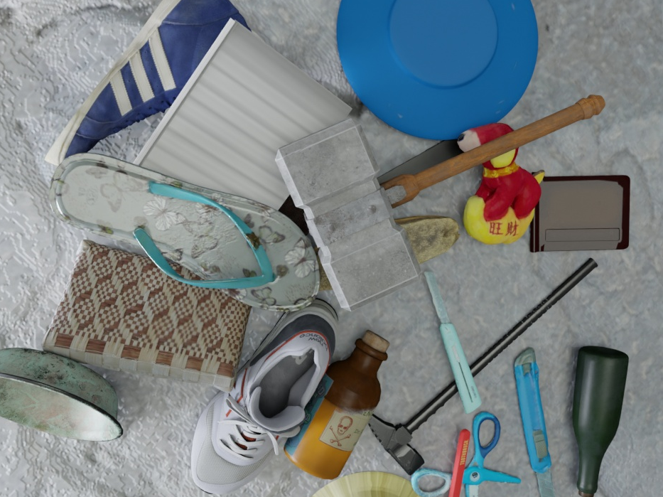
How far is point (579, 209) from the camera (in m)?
0.743
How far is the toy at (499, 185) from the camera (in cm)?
71.0
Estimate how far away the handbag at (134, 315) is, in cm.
65.3
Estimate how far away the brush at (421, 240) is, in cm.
70.4
